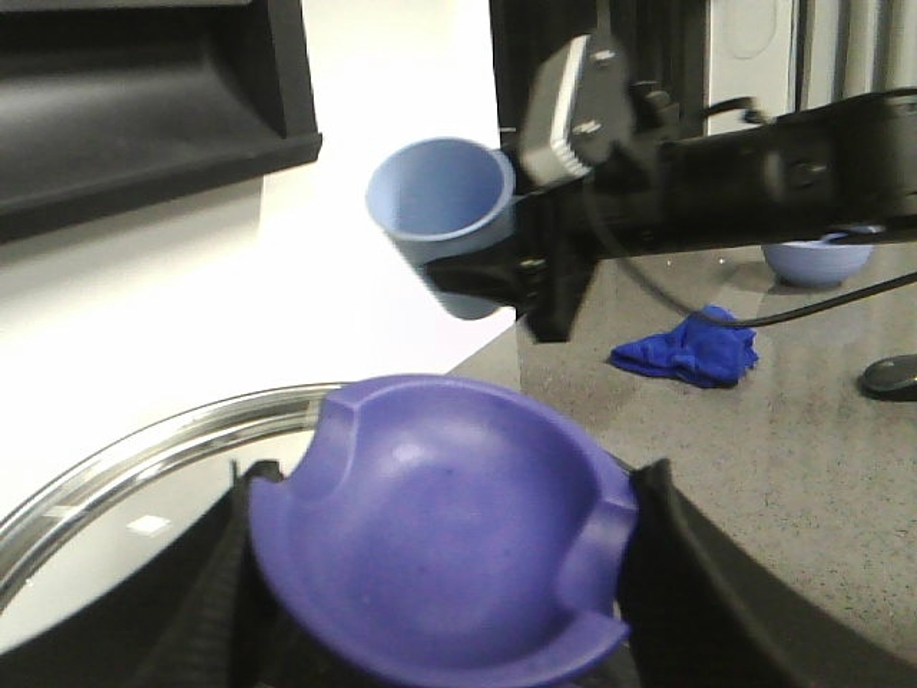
The blue bowl lies at roughly 95.8 centimeters from the camera.
The dark hood lies at roughly 47.1 centimeters from the camera.
The blue cloth lies at roughly 82.2 centimeters from the camera.
The pale blue ribbed cup lies at roughly 42.7 centimeters from the camera.
The grey speckled counter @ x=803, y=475 lies at roughly 62.5 centimeters from the camera.
Judging from the image, the blue cloth is about 12.7 centimeters long.
